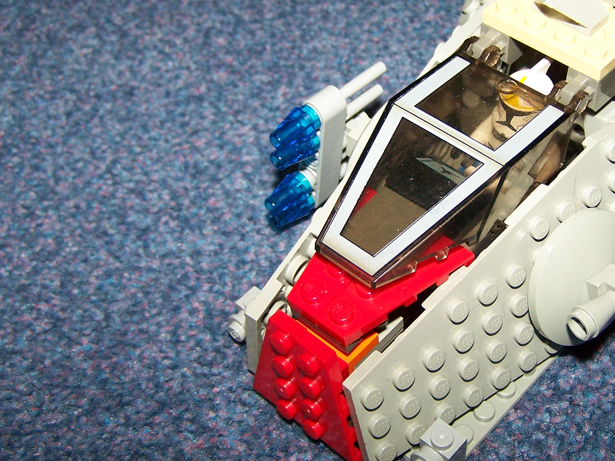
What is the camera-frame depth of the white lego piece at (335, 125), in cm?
26.7
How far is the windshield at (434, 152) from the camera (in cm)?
22.0
